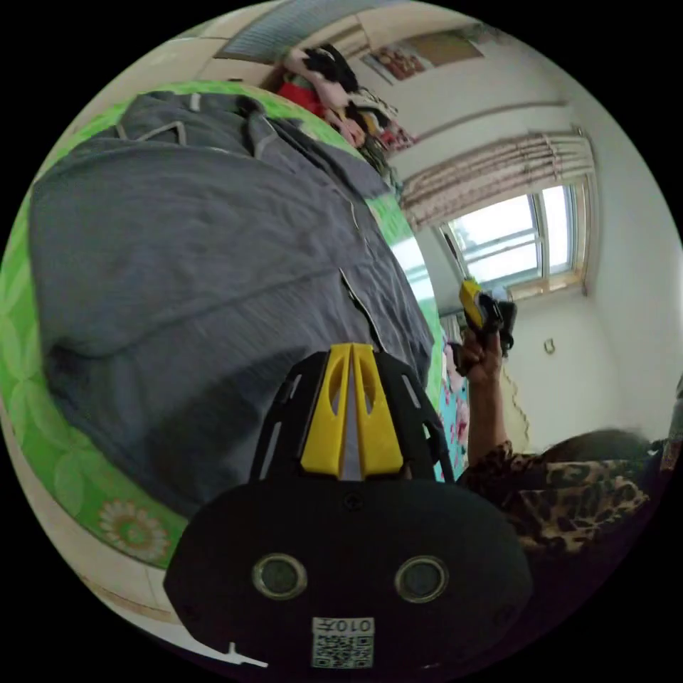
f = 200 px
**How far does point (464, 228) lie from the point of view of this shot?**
222.6 cm

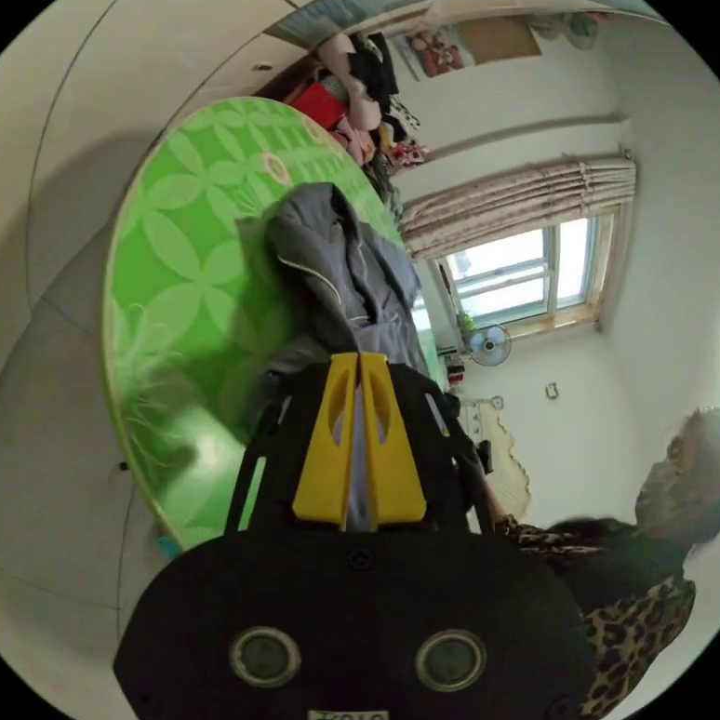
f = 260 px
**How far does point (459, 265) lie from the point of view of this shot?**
311.5 cm

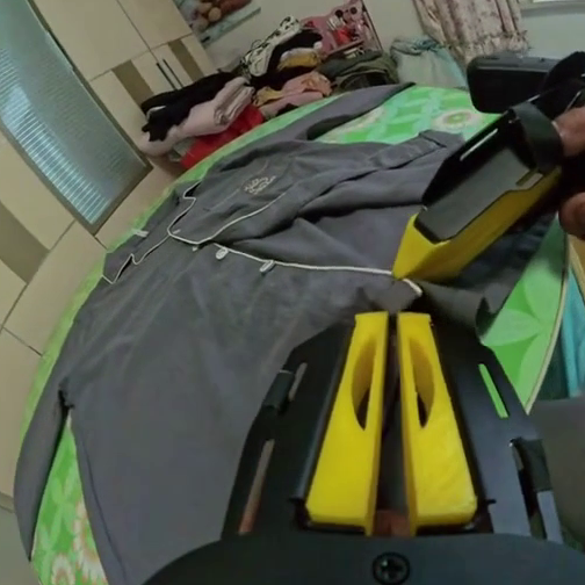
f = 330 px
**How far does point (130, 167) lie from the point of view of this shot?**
147.1 cm

